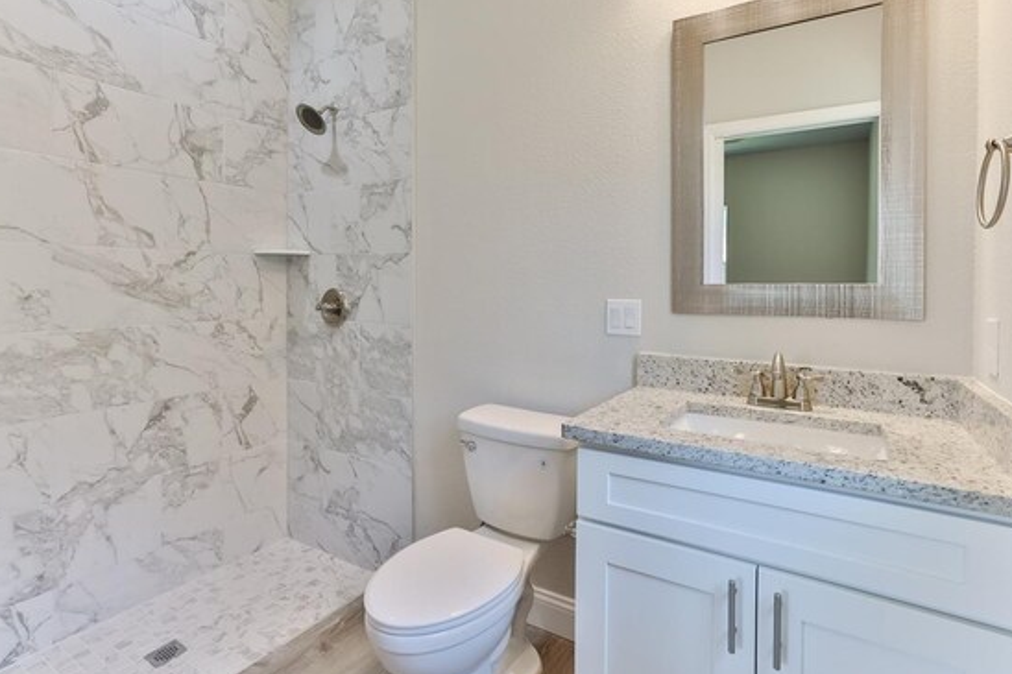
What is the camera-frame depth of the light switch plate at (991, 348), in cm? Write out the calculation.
Edges: (990, 317), (990, 378)
Physical size parallel to the image plane ≈ 12.6 cm
Size in the image = 378 − 317 = 61 px
Focal length ≈ 530 px
Distance from the camera = focal length × physical size ÷ size in the image = 530 × 12.6 ÷ 61 = 109.5 cm
